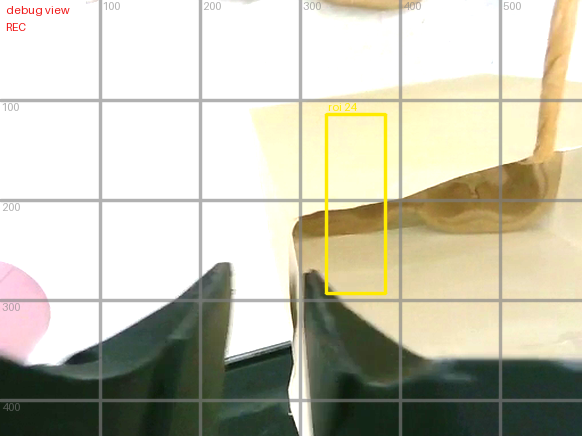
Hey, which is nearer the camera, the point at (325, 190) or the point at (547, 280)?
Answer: the point at (325, 190)
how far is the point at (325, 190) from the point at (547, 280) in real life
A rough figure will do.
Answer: approx. 198 mm
